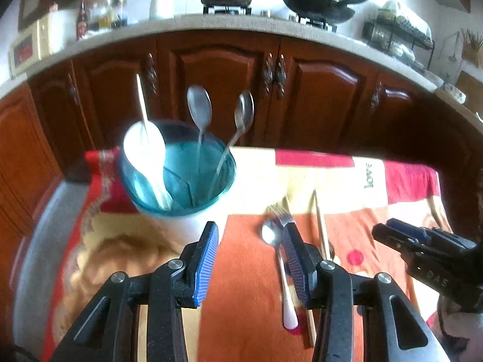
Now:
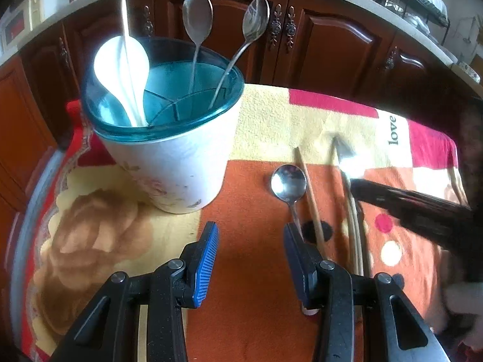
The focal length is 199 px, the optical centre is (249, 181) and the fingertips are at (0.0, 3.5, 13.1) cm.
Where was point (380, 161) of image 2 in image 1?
[356, 204]
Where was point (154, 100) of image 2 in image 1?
[170, 174]
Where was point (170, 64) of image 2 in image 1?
[180, 143]
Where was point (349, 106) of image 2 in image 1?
[327, 159]
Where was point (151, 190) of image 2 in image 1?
[171, 241]
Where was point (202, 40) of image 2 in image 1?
[205, 127]
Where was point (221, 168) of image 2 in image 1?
[223, 221]
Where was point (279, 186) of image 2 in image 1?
[268, 234]
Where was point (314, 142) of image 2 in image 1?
[297, 194]
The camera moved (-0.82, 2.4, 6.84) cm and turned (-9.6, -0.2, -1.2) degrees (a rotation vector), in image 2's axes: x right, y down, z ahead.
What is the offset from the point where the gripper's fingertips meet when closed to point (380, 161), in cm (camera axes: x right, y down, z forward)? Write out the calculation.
Match in image 1: (356, 204)
Lens distortion: too large to triangulate
Estimated depth ≈ 26.3 cm
Right of the camera ≈ 20.7 cm
Down from the camera ≈ -3.2 cm
Offset = (right, down, depth) - fingertips = (20.7, -3.2, 26.3) - (0.0, 3.5, 13.1) = (20.7, -6.7, 13.2) cm
Between the fingers? no
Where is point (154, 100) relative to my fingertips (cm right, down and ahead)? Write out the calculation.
Match in image 1: (170, 174)
Lens distortion: too large to triangulate
Estimated depth ≈ 15.3 cm
Right of the camera ≈ -8.5 cm
Down from the camera ≈ -7.3 cm
Offset = (right, down, depth) - fingertips = (-8.5, -7.3, 15.3) - (0.0, 3.5, 13.1) = (-8.5, -10.8, 2.2) cm
Between the fingers? no
